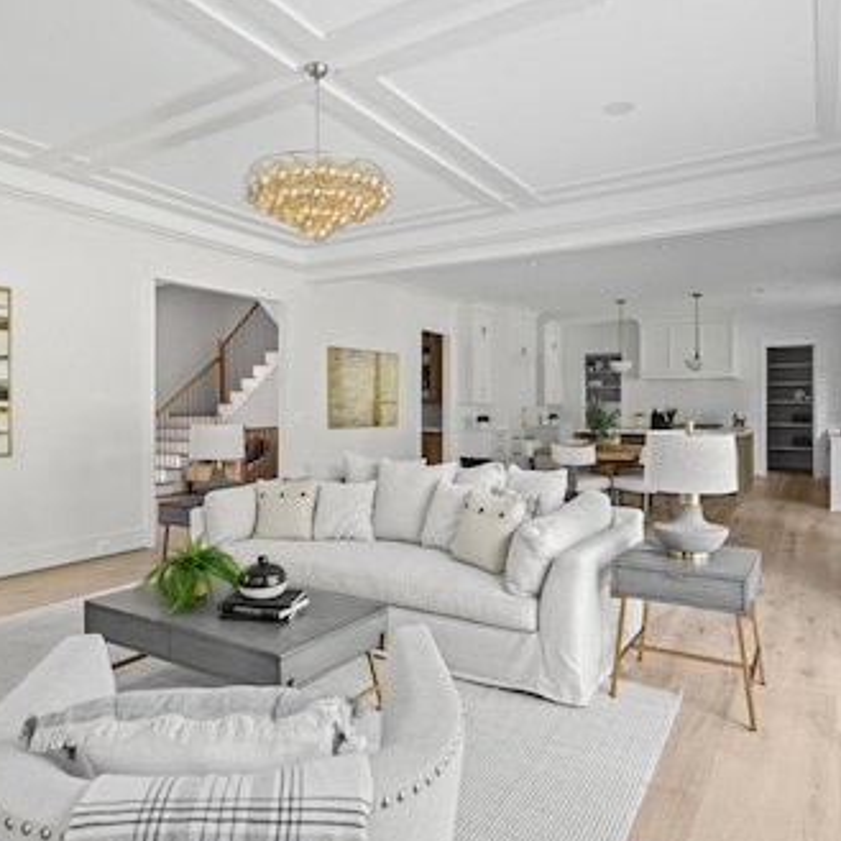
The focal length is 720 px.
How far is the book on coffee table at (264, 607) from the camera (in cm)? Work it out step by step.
Edge pixels: (219, 609), (309, 604)
Real size ≈ 33.9 cm
Apparent size = √((309 - 219)² + (609 - 604)²) = 90 px
Depth = focal length · real size / apparent size = 720 · 33.9 / 90 = 271.2 cm
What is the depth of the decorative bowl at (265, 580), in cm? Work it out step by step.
Edge pixels: (237, 584), (288, 584)
Real size ≈ 19.5 cm
Apparent size = 288 - 237 = 51 px
Depth = focal length · real size / apparent size = 720 · 19.5 / 51 = 275.3 cm
